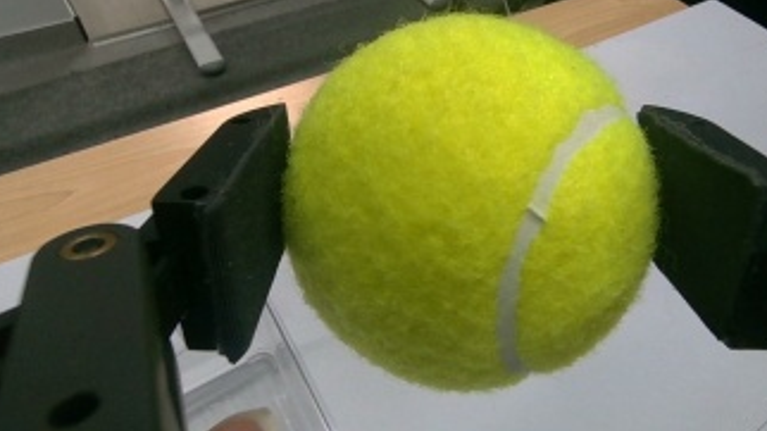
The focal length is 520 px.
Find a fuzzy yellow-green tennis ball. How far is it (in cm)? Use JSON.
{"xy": [472, 196], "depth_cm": 7.7}
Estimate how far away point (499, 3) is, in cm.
186.1
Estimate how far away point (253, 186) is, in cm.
8.8
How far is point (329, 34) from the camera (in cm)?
165.1
